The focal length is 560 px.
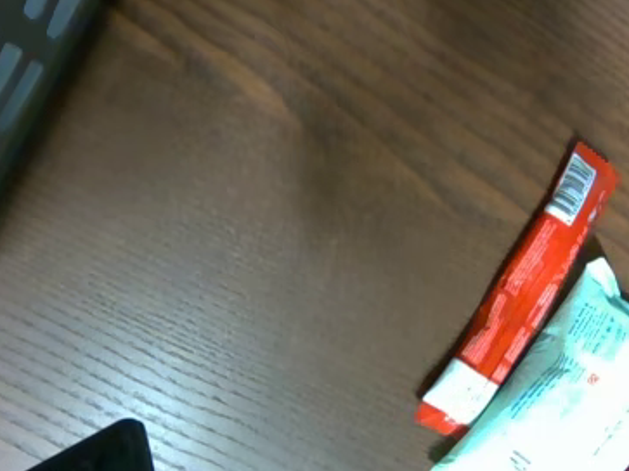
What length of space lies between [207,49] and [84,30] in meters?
0.050

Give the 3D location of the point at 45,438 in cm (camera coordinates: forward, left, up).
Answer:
(25.8, 11.4, -8.8)

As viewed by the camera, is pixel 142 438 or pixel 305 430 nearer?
pixel 142 438

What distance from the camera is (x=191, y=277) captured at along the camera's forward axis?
0.851 feet

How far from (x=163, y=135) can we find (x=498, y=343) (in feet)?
0.583

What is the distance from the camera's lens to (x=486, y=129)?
0.265 m

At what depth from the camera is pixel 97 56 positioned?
257 millimetres

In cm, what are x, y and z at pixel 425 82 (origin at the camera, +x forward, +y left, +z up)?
(26.3, -5.3, 7.2)

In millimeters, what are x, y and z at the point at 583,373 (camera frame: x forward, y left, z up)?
(240, -123, -63)

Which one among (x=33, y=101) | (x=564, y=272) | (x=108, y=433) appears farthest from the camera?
(x=564, y=272)

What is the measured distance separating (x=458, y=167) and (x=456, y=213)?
22 mm

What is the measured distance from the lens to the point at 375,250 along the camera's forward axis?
26.3cm

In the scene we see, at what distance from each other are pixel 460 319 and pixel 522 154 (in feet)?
0.283

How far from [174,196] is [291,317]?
7.5cm

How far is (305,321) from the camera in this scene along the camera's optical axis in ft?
0.858

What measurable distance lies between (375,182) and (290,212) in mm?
41

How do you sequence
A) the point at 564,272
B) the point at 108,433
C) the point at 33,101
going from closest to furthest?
the point at 108,433 → the point at 33,101 → the point at 564,272

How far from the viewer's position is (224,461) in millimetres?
261

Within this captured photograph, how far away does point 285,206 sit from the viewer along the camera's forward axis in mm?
261

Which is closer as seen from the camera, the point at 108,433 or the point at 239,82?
the point at 108,433

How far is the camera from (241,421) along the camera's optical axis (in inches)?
10.28

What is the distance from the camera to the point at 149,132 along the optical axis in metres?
0.258

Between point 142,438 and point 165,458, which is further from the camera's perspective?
point 165,458
